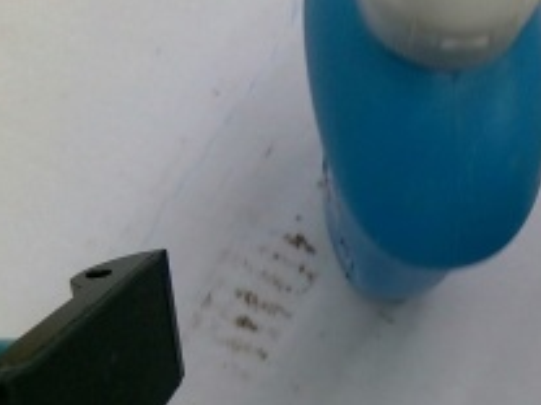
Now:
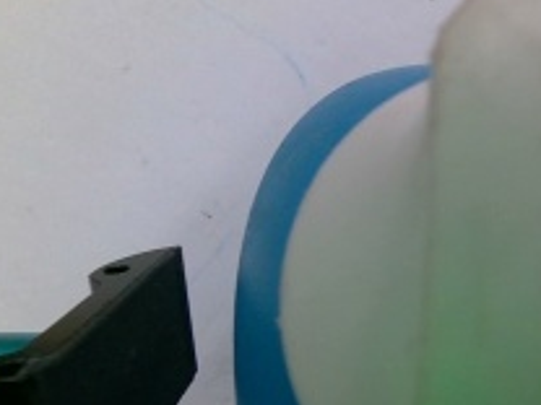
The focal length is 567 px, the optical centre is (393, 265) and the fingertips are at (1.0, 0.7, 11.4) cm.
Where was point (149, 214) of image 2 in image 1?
[169, 96]
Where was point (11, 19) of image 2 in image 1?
out of view
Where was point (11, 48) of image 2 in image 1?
out of view
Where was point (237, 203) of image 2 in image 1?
[241, 80]
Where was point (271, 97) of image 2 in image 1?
out of view
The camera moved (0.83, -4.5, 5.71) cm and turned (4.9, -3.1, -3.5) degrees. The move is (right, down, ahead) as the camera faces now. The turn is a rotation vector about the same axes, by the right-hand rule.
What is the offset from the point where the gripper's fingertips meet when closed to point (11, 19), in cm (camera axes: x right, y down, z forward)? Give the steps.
In image 1: out of view, so can't triangulate
Depth by eye ~ 24.0 cm
Right of the camera ~ -16.4 cm
Down from the camera ~ -10.6 cm
Offset = (right, down, depth) - fingertips = (-16.4, -10.6, 24.0) - (1.0, 0.7, 11.4) = (-17.4, -11.3, 12.6) cm
If I closed now, would that point be between the fingertips? no
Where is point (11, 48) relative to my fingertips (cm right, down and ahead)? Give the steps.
In image 1: out of view, so can't triangulate
Depth by eye ~ 23.7 cm
Right of the camera ~ -16.2 cm
Down from the camera ~ -9.2 cm
Offset = (right, down, depth) - fingertips = (-16.2, -9.2, 23.7) - (1.0, 0.7, 11.4) = (-17.2, -9.9, 12.3) cm
If I closed now, would that point be between the fingertips? no
